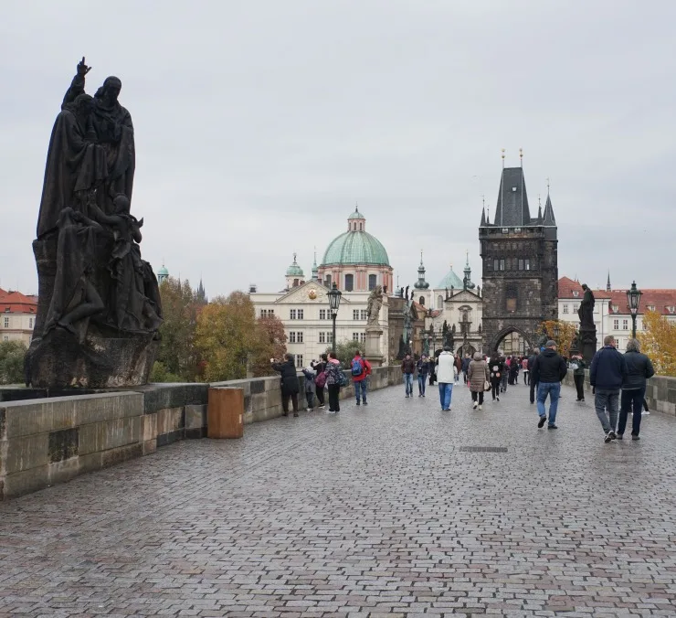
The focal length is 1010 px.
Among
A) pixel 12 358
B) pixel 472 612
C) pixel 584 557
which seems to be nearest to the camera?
pixel 472 612

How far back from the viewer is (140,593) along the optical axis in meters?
5.69

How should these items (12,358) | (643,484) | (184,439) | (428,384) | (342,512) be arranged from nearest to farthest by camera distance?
1. (342,512)
2. (643,484)
3. (184,439)
4. (428,384)
5. (12,358)

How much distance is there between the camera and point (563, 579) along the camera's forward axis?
6016 millimetres

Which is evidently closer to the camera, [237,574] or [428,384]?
[237,574]

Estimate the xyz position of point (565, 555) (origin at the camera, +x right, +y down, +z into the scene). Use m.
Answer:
(1.51, 1.63, 6.66)

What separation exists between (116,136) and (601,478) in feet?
24.1

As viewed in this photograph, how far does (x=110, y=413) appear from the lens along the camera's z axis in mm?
10984

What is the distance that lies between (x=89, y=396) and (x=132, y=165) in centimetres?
399

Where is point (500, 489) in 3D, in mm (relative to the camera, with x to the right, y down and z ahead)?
(1565, 1741, 9727)

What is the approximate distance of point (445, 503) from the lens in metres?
8.88

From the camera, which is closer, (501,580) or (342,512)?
(501,580)

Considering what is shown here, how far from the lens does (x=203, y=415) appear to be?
14.8 metres

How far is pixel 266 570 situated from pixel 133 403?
5.76 meters

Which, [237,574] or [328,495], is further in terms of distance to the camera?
[328,495]

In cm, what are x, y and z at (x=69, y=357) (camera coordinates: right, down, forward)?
(-313, 57, 1177)

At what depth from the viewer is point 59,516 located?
8.00m

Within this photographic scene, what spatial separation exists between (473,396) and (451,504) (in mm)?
17101

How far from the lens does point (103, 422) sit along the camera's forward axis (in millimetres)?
10836

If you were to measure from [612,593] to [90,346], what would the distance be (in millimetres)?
7808

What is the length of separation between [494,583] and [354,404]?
2163 cm

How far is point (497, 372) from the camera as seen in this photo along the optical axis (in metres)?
33.0

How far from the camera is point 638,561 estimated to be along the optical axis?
6480mm
